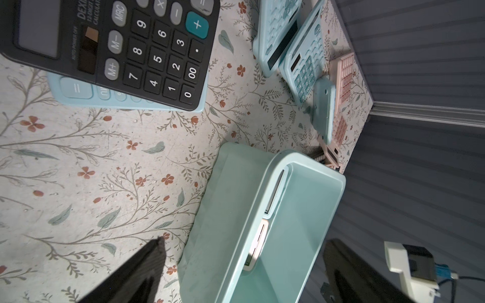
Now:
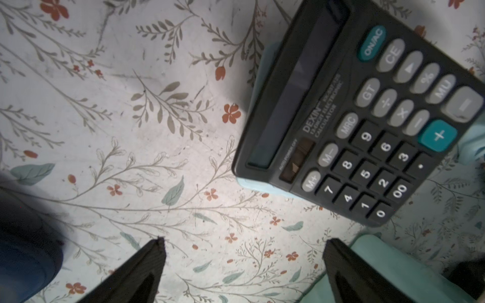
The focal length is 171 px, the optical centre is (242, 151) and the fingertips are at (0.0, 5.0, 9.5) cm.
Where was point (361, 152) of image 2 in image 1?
[145, 39]
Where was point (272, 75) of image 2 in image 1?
out of view
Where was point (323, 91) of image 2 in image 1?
out of view
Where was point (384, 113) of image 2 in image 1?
[146, 3]
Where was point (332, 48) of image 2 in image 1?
out of view
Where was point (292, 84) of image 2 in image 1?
out of view
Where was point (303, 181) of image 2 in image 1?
[103, 69]
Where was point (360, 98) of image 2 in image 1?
out of view
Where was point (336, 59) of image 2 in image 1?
out of view
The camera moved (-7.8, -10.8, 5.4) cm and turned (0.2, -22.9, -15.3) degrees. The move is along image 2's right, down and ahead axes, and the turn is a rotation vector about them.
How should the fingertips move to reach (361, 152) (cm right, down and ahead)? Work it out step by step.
Same point in image 1: (145, 39)
Lens distortion: small
Corrected for the turn = (145, 39) rotated by (-0.2, 22.9, 15.3) degrees = (250, 40)
Shift in y = 40 - 152 = -112 px
Pixels from centre = 40 - 151 = -111 px
Depth = (focal length * move down - pixels from centre * move ahead) / shift = (171 * (-10.8) - (-111) * 5.4) / (-112) = (-1846.8 - (-599.4)) / (-112) = -1247.4 / (-112) = 11.1 cm
Right of the camera = (x - centre x) * depth / focal length = (361 - 242) * 11.1 / 171 = 7.7 cm
Down from the camera = (y - centre y) * depth / focal length = (152 - 151) * 11.1 / 171 = 0.1 cm
From the fingertips = (right, down, depth) - fingertips = (7.7, 0.1, 11.1) - (0.0, 5.0, 9.5) = (7.7, -4.9, 1.6) cm
Would closing now pinch that exact spot? no
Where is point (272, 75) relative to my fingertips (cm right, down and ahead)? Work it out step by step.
Same point in image 1: out of view, so can't triangulate
Depth: about 9.2 cm
Right of the camera: about 1.6 cm
Down from the camera: about -3.9 cm
From the fingertips = (right, down, depth) - fingertips = (1.6, -3.9, 9.2) - (0.0, 5.0, 9.5) = (1.6, -8.9, -0.3) cm
Would closing now pinch that exact spot? no
